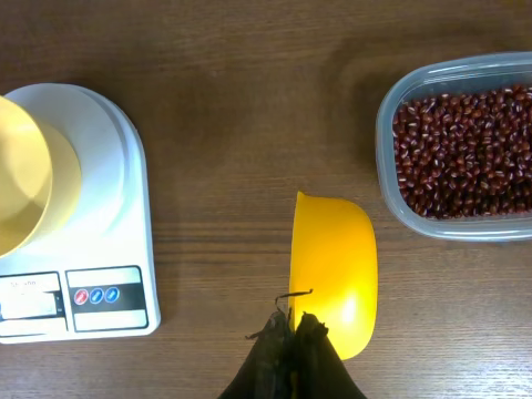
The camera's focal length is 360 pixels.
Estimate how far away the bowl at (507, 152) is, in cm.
23.7
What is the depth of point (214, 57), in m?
0.33
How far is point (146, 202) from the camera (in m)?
0.31
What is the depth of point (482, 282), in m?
0.30
